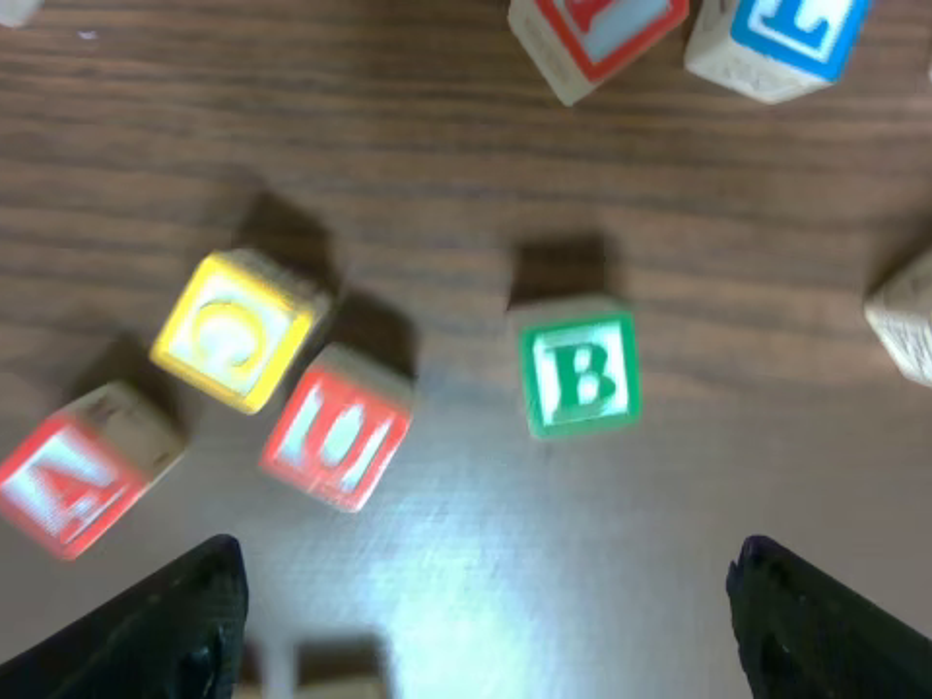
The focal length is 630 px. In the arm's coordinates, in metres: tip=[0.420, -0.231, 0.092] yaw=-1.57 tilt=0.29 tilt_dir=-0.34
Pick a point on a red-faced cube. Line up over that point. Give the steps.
Red-faced cube: pixel (344, 426)
Where the gripper would land: (450, 400)
Gap right in the image ≈ -0.028 m
Gap up in the image ≈ 0.002 m
Image right, in the arm's axes = (cos(yaw), sin(yaw)) = (cos(-1.57), sin(-1.57)) = (0.001, -1.000)
Image up, in the arm's axes = (-sin(yaw), cos(yaw)) = (1.000, 0.001)
Move = gap right × image right + gap up × image up = -0.028 × (0.001, -1.000) + 0.002 × (1.000, 0.001) = (0.002, 0.028) m
Target = tip + move = (0.420, -0.231) + (0.002, 0.028) = (0.422, -0.203) m
Distance to move = √(0.002² + 0.028²) = 0.028 m
Lined up already (within 0.02 m)? 0.028 ≥ 0.02, so no
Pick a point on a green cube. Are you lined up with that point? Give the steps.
Green cube: pixel (577, 332)
Where the gripper would land: (450, 400)
Gap right in the image ≈ 0.031 m
Gap up in the image ≈ 0.026 m
Image right, in the arm's axes = (cos(yaw), sin(yaw)) = (cos(-1.57), sin(-1.57)) = (0.001, -1.000)
Image up, in the arm's axes = (-sin(yaw), cos(yaw)) = (1.000, 0.001)
Move = gap right × image right + gap up × image up = 0.031 × (0.001, -1.000) + 0.026 × (1.000, 0.001) = (0.026, -0.031) m
Target = tip + move = (0.420, -0.231) + (0.026, -0.031) = (0.446, -0.262) m
Distance to move = √(0.026² + (-0.031)²) = 0.040 m
Lined up (within 0.02 m)? 0.040 ≥ 0.02, so no
